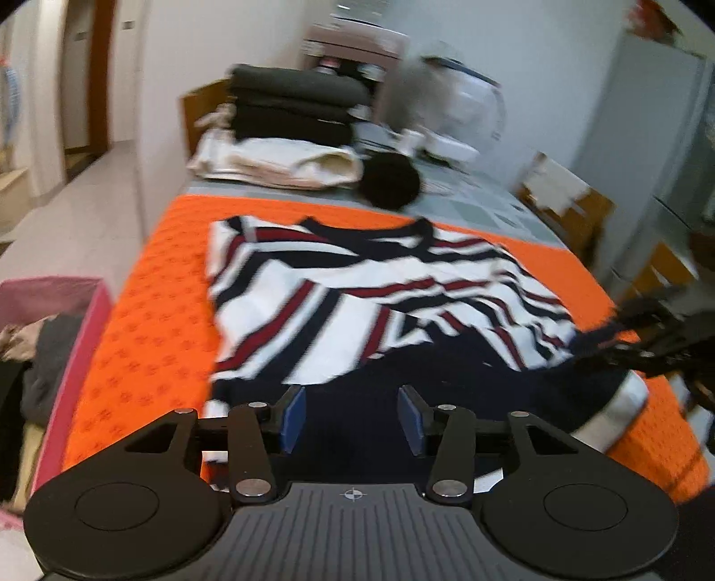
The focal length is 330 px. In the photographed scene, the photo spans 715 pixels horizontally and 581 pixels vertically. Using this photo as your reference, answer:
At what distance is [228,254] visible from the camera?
302 mm

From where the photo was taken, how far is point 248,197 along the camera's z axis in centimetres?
47.3

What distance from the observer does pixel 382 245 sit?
0.414 m

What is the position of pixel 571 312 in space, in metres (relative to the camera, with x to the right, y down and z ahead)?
(0.346, 0.001, 0.451)

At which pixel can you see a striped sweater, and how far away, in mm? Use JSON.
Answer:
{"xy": [357, 304], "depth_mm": 325}

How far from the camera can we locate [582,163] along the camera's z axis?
1210 millimetres

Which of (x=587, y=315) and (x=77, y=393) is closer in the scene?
(x=77, y=393)

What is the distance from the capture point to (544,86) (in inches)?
38.48

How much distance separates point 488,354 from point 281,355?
17.6 cm

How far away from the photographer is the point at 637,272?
973 mm

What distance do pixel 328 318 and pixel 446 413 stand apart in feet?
0.702

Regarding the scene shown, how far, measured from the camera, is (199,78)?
0.838 metres

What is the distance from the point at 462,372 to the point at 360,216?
0.314 meters

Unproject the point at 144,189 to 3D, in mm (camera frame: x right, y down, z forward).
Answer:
(-823, -483, 1076)

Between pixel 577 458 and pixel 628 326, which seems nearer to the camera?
pixel 577 458

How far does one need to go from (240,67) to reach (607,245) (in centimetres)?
146.4

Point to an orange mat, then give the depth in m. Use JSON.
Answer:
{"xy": [148, 322], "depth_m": 0.264}

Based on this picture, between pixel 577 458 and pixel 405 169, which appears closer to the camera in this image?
pixel 577 458

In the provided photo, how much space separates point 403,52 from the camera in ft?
2.324
